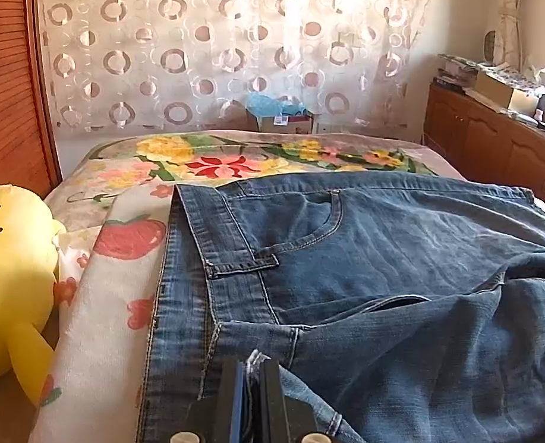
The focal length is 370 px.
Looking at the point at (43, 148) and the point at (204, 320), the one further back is the point at (43, 148).
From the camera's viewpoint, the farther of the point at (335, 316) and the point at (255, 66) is the point at (255, 66).
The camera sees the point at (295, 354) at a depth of 19 centimeters.
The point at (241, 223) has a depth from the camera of 35 centimeters.
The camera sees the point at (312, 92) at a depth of 208 centimeters.
